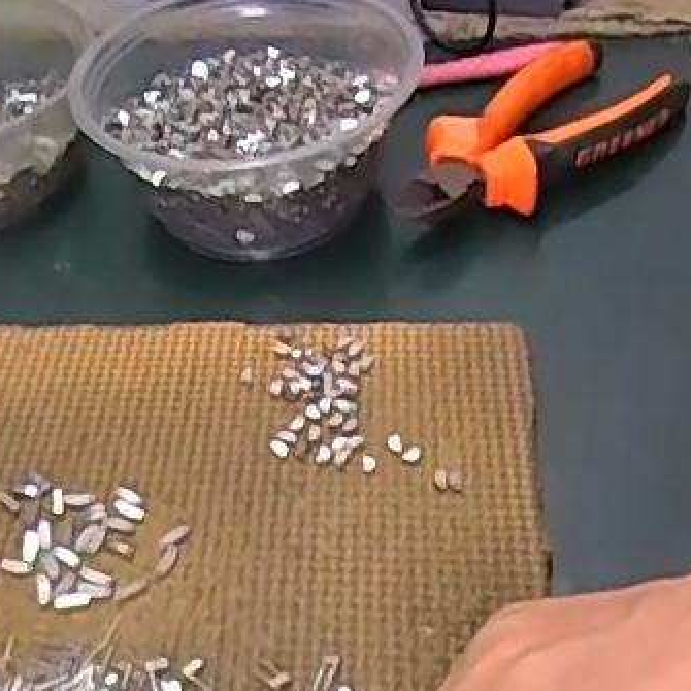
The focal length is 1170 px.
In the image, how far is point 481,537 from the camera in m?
0.349

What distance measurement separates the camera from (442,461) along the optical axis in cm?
36.7

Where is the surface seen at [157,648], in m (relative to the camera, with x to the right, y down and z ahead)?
(-0.052, 0.083, 0.332)

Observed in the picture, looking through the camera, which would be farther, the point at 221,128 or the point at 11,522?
the point at 221,128

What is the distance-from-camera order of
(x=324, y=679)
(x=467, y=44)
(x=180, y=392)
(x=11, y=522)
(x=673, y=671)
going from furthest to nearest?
(x=467, y=44) > (x=180, y=392) > (x=11, y=522) > (x=324, y=679) > (x=673, y=671)

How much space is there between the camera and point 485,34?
0.557 m

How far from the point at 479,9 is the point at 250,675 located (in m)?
0.360

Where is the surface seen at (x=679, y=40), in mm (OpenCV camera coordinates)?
(159, -145, 551)

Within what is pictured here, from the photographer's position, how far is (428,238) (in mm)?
462

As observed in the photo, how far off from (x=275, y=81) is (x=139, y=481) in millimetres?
199

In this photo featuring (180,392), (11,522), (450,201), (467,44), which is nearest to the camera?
(11,522)

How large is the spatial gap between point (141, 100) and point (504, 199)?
0.156 metres

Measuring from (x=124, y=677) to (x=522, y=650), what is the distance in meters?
0.120

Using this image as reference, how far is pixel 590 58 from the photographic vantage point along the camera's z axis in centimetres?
51.8

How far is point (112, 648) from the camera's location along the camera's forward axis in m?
0.331

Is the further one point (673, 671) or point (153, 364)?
point (153, 364)

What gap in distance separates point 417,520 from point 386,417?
40 millimetres

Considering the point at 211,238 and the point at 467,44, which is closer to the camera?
the point at 211,238

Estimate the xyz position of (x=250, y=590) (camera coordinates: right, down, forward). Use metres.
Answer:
(-0.027, 0.070, 0.342)

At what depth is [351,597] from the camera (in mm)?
338

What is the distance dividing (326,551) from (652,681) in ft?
0.428

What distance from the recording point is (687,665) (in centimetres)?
23.8

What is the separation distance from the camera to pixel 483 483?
0.362 m
